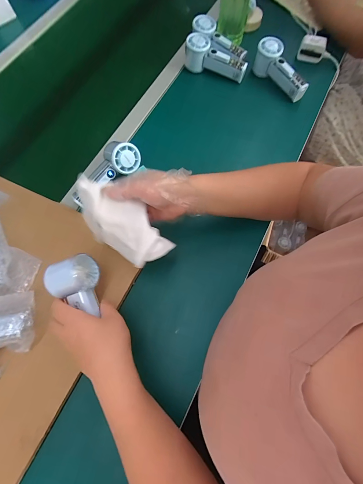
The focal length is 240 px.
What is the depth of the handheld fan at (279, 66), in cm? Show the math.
Opposite edges: (256, 50), (308, 86)
Real span ≈ 15.8 cm
Apparent span = √((308 - 256)² + (86 - 50)²) = 63 px
Depth = focal length · real span / apparent span = 240 · 15.8 / 63 = 60.2 cm
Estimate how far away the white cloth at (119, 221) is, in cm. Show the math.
Opposite edges: (75, 182), (172, 249)
Real span ≈ 17.2 cm
Apparent span = √((172 - 75)² + (249 - 182)²) = 118 px
Depth = focal length · real span / apparent span = 240 · 17.2 / 118 = 35.0 cm
